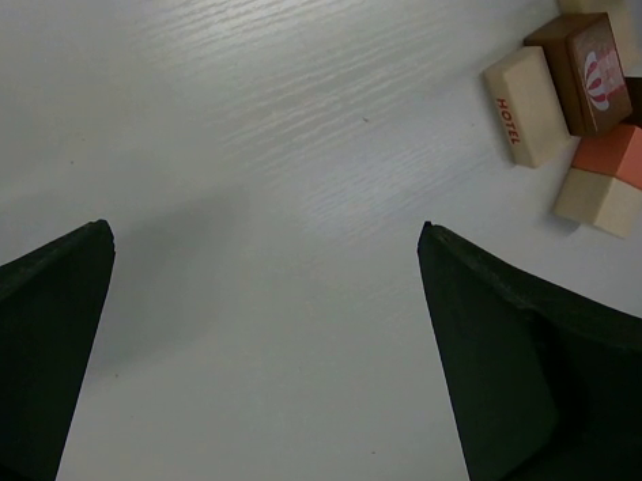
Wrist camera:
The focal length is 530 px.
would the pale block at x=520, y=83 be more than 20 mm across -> yes
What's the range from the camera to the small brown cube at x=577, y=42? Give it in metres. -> The small brown cube at x=577, y=42 sits about 0.263 m away.
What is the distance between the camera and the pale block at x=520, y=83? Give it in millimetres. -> Roughly 274 mm.
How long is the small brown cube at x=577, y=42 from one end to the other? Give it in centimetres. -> Around 6.5 cm long.
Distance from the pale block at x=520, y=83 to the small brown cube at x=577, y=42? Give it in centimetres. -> About 3.2 cm.
